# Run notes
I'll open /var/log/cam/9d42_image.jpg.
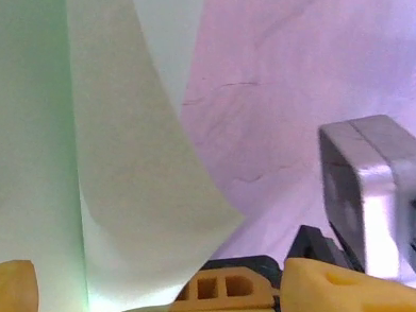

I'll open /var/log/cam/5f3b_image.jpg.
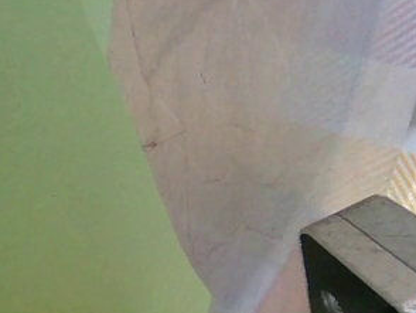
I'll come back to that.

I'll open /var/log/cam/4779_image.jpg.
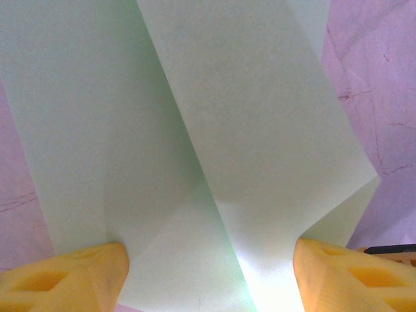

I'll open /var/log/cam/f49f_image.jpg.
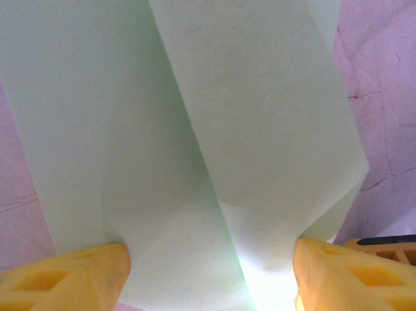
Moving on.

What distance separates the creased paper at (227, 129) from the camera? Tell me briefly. 8.4 cm.
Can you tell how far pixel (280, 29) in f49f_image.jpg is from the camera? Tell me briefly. Roughly 7.8 cm from the viewpoint.
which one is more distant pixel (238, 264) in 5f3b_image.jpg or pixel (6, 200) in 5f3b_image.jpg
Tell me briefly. Pixel (238, 264) in 5f3b_image.jpg, it's more distant.
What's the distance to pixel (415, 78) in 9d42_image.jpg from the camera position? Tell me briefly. Somewhere near 38.5 cm.
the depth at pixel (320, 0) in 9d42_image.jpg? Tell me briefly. Close to 20.0 cm.
